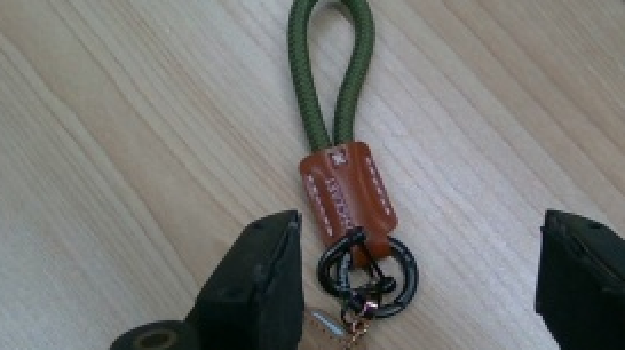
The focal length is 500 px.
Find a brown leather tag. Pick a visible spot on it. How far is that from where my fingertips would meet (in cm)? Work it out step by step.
Where the fingertips would meet: pixel (418, 248), depth ≈ 11.2 cm
Brown leather tag: pixel (351, 204), depth ≈ 16.2 cm
Forward = object depth − fingertip depth = 16.2 − 11.2 = 5.0 cm
Right of the fingertips ≈ -1.8 cm
Down from the fingertips ≈ -1.1 cm
Straight-line distance = √(forward² + right² + down²) = √(5.0² + (-1.8)² + (-1.1)²) = 5.4 cm
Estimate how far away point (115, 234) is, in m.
0.169
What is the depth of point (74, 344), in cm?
16.2
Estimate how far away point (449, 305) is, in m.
0.170
